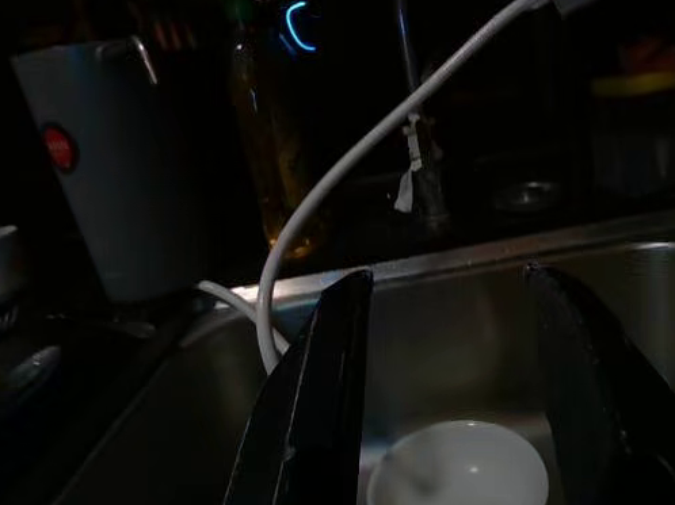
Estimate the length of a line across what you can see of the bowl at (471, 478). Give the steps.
Physical span ≈ 15.9 cm
Edges: (370, 478), (546, 478)
Span in pixels = 546 - 370 = 176 px
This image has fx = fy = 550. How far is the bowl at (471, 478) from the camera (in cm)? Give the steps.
Depth = focal length × physical span / span in pixels = 550 × 15.9 / 176 = 49.7 cm
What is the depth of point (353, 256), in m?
0.562
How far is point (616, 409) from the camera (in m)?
0.068
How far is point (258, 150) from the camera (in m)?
0.540
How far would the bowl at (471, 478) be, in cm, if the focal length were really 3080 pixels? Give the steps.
Depth = focal length × physical span / span in pixels = 3080 × 15.9 / 176 = 278.2 cm
